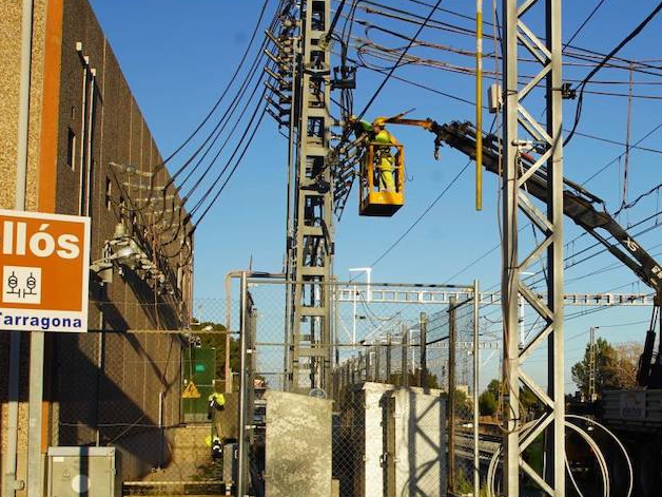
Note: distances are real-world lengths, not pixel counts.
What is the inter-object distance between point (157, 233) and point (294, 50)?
17.0ft

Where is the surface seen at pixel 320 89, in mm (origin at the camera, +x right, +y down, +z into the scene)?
(-167, -3220, 21483)

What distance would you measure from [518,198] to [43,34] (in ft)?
26.1

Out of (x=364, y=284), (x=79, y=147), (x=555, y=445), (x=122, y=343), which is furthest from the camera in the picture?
(x=122, y=343)

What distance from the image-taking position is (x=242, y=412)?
1198cm

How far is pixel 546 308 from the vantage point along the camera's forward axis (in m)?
8.69

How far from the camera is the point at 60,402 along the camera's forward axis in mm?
14410

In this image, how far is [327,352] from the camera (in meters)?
13.1

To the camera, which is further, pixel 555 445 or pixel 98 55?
pixel 98 55

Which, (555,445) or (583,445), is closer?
(555,445)

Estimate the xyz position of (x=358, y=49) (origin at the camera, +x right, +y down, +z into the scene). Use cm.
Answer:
(60, -405, 2151)

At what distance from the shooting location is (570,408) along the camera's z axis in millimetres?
19801

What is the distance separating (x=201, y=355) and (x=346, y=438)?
20566 millimetres

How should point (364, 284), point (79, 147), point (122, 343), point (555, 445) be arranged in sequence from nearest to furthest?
point (555, 445), point (364, 284), point (79, 147), point (122, 343)

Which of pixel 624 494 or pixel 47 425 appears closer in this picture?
pixel 47 425

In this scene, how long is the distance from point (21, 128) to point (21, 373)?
4466 millimetres

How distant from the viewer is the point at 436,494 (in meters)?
13.6

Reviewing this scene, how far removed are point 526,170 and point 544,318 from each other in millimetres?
1287

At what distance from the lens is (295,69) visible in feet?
72.0

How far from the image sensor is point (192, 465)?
2206 centimetres

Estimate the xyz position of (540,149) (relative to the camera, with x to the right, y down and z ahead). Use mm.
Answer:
(1848, -880, 9076)

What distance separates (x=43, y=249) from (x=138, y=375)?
12.5 m

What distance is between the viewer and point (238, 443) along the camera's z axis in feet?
43.0
